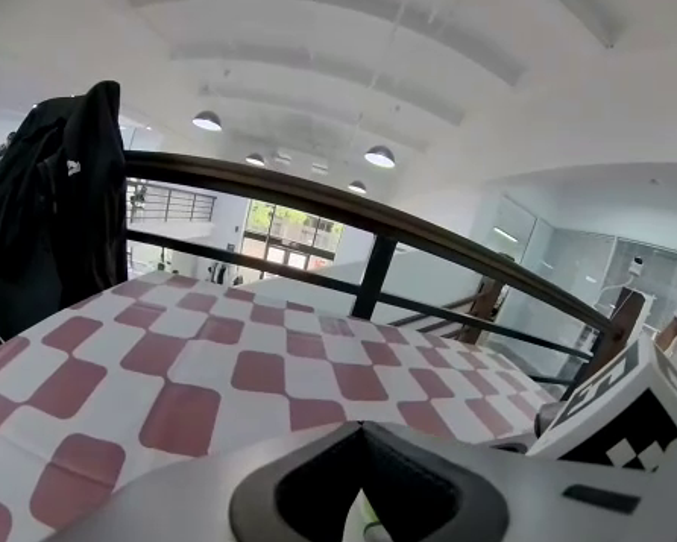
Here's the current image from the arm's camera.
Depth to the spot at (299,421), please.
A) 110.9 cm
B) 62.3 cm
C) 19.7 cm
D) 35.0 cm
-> C) 19.7 cm
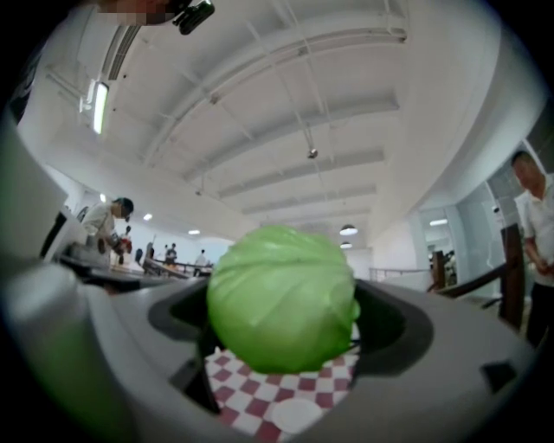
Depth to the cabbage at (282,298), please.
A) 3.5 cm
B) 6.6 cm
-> B) 6.6 cm
